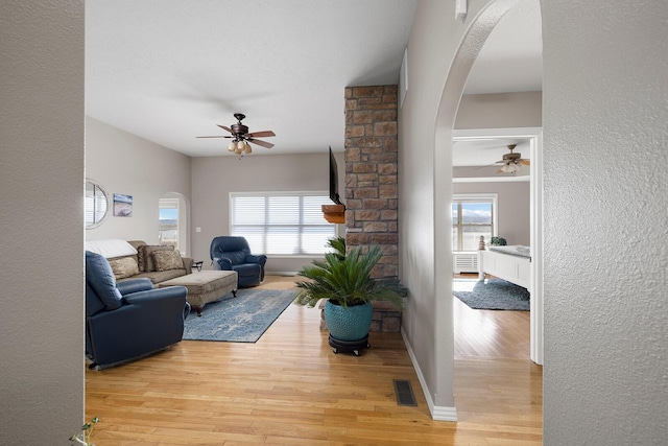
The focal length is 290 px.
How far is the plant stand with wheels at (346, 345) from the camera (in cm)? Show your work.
Endpoints: (328, 344), (370, 345)
Real size ≈ 36.5 cm
Size in the image = √((370 - 328)² + (345 - 344)²) = 42 px
Depth = focal length · real size / size in the image = 290 · 36.5 / 42 = 252.0 cm
